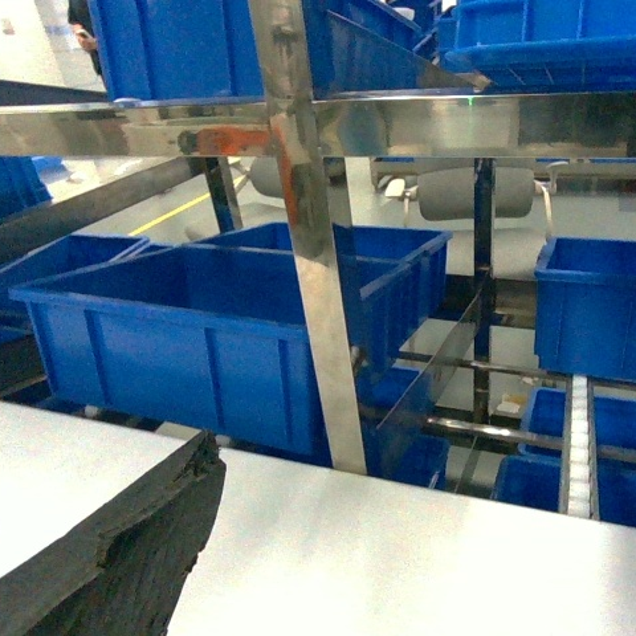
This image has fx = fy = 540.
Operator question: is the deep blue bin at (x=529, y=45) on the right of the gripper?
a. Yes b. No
a
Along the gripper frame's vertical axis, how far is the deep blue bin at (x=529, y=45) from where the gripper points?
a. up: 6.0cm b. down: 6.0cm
a
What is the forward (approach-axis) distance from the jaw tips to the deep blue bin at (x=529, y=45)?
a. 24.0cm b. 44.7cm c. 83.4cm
a
